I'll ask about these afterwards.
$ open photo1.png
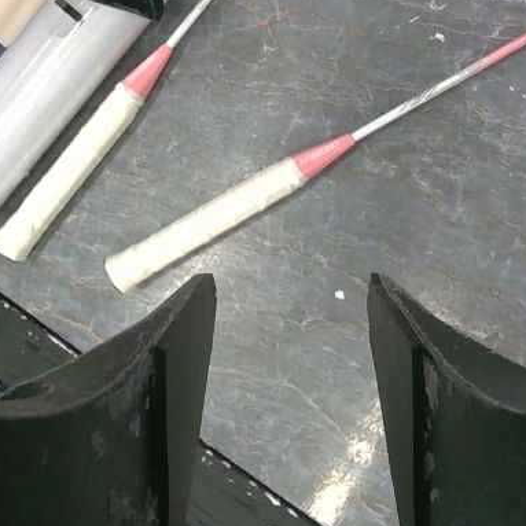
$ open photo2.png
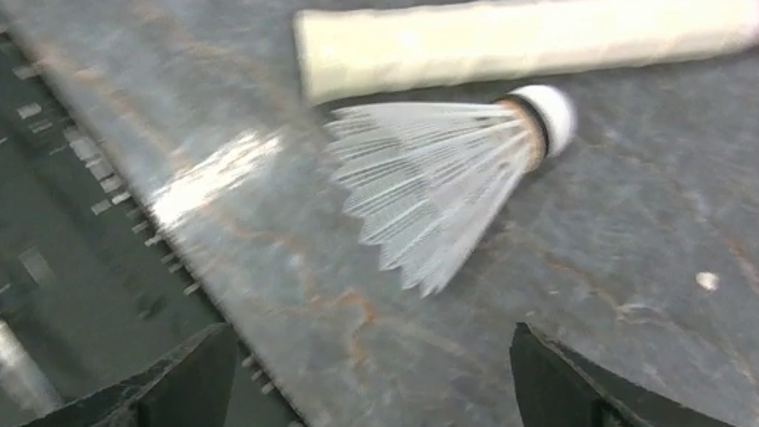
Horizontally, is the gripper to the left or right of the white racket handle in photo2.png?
left
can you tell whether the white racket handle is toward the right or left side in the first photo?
left
